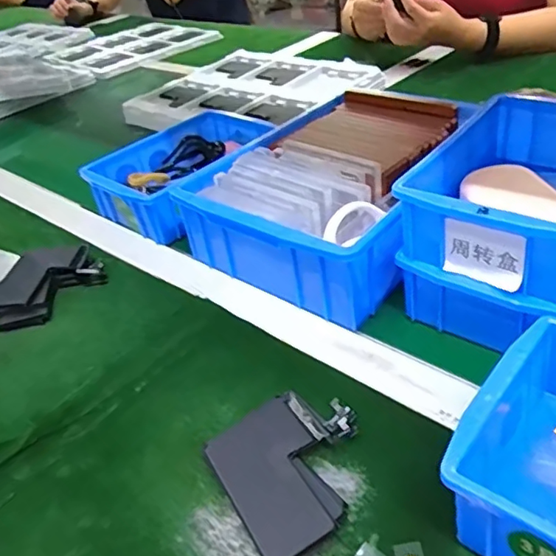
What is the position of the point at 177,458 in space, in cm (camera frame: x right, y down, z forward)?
(-6.5, 11.5, 37.9)

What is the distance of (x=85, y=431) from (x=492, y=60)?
85.5 cm

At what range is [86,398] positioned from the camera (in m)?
0.426

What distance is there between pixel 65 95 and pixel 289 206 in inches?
31.48

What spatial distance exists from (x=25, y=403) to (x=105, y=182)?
26.9 centimetres

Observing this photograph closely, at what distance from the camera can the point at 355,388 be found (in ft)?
1.299

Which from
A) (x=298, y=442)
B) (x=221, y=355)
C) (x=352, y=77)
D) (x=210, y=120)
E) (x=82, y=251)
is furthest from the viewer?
(x=352, y=77)

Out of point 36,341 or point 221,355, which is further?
point 36,341

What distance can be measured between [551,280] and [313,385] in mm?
172

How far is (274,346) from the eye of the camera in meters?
0.441

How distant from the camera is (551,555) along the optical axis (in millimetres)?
264

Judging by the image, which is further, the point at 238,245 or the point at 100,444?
the point at 238,245

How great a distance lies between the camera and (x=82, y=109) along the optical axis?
111.1 cm

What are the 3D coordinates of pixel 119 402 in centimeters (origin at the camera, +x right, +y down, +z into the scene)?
(-11.4, 8.9, 42.2)

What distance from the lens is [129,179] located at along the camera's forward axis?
2.095ft

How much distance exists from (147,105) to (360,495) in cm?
73.2

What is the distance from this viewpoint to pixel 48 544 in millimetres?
340

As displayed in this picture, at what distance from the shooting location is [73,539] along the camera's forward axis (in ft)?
1.118

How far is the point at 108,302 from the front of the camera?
525 mm

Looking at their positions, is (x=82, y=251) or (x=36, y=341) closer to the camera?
(x=36, y=341)

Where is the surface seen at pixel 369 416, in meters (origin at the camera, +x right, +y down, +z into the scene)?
(0.060, 0.089, 0.378)

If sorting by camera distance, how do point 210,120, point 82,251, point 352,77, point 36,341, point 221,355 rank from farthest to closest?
point 352,77 → point 210,120 → point 82,251 → point 36,341 → point 221,355

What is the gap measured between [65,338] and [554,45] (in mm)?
894
